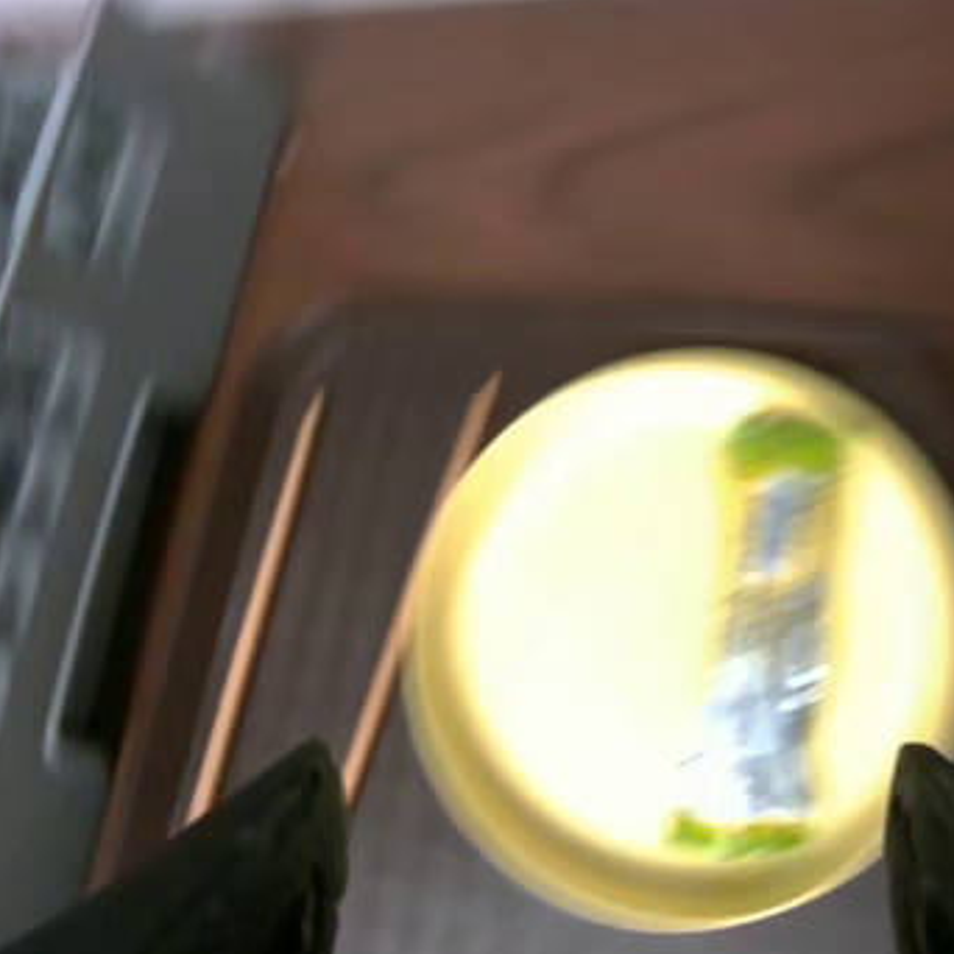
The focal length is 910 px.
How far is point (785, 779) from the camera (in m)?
0.29
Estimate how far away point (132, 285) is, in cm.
37.0
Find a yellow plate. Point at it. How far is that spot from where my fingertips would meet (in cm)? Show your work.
Where the fingertips would meet: pixel (604, 822), depth ~ 9.5 cm
Yellow plate: pixel (567, 634), depth ~ 32.8 cm
Ahead = object depth - fingertip depth = 32.8 - 9.5 = 23.3 cm
Right of the fingertips ~ -1.4 cm
Down from the fingertips ~ 1.7 cm
Distance = sqrt(ahead**2 + right**2 + down**2) = sqrt(23.3**2 + (-1.4)**2 + 1.7**2) = 23.4 cm
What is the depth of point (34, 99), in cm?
37.9
